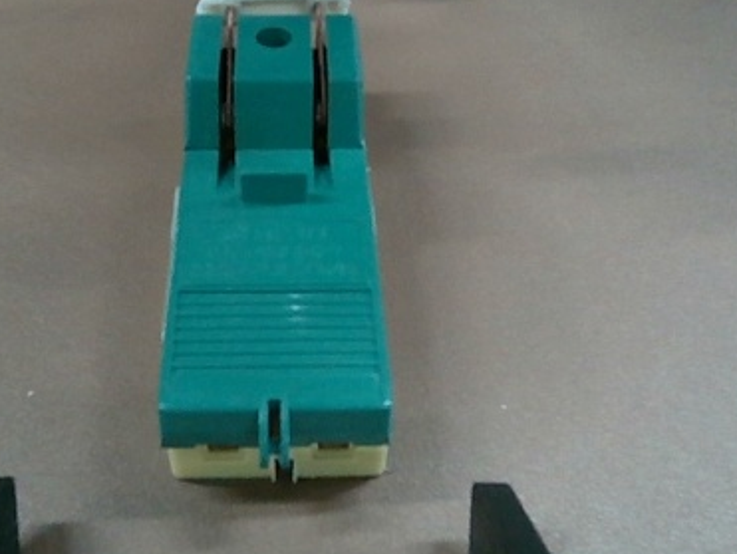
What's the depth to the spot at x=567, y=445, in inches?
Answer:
6.8
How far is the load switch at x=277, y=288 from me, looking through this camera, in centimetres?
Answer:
15.5
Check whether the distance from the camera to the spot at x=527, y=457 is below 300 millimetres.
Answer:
Yes.
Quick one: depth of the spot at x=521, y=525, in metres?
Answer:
0.137
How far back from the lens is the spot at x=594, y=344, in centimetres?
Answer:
19.0
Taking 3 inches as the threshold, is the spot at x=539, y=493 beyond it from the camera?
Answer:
Yes.
